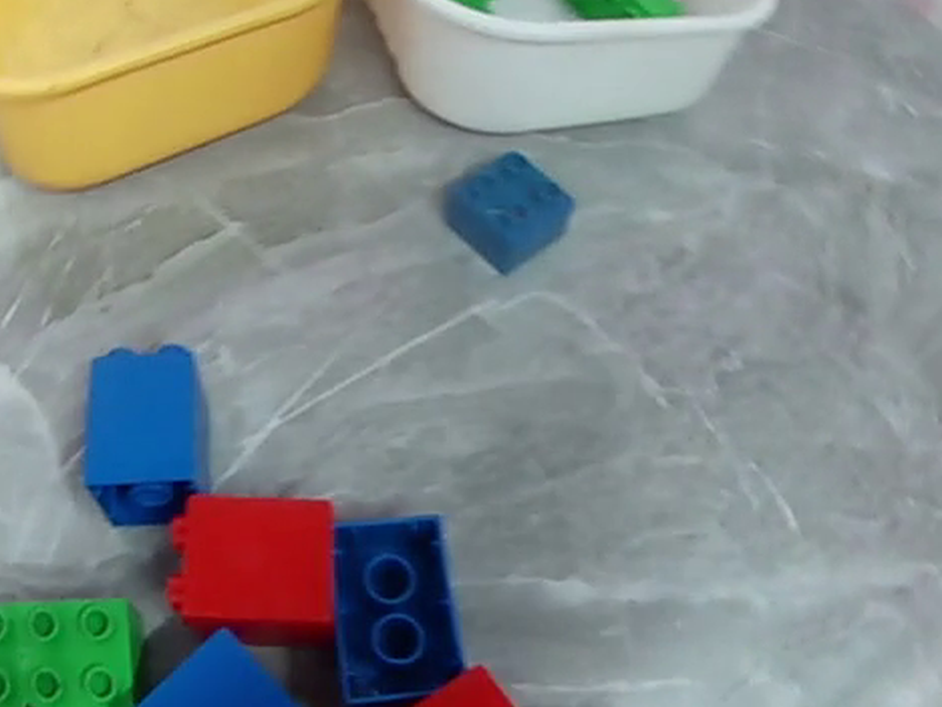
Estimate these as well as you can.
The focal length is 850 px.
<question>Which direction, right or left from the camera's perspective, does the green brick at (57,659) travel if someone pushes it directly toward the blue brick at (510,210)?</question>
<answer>right</answer>
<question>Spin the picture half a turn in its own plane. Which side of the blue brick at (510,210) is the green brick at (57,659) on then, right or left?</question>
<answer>right</answer>
